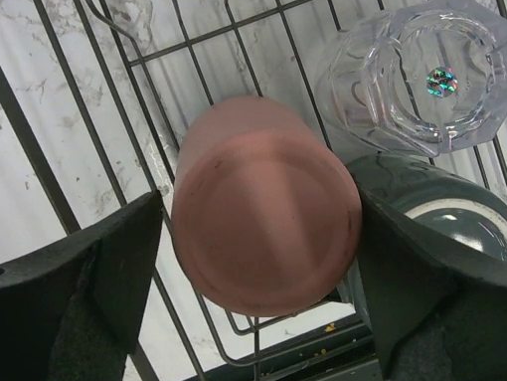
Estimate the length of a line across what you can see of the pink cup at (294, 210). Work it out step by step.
Physical size ≈ 5.7 cm
Endpoints: (174, 198), (360, 217)
Size in the image = √((360 − 174)² + (217 − 198)²) = 187 px
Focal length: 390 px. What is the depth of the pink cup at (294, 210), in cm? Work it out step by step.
Depth = focal length × physical size / size in the image = 390 × 5.7 / 187 = 11.9 cm
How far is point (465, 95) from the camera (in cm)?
16.2
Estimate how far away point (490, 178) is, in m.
0.282
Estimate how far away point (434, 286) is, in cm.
7.8
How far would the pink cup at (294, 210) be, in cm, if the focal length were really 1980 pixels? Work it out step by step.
Depth = focal length × physical size / size in the image = 1980 × 5.7 / 187 = 60.4 cm
